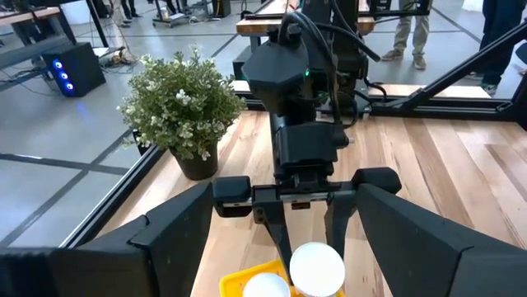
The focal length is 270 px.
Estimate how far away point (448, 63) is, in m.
2.787
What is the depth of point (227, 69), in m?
3.016
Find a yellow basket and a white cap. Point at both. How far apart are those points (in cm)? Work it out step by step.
Yellow basket: at (233, 283), depth ~ 27.1 cm
White cap: at (317, 269), depth ~ 21.3 cm
Offset in the image plane ~ 8.5 cm
Depth offset = 27.1 - 21.3 = 5.8 cm
Straight-line distance = sqrt(offset in the image plane**2 + depth offset**2) = sqrt(8.5**2 + 5.8**2) = 10.3 cm
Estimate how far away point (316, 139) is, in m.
0.229
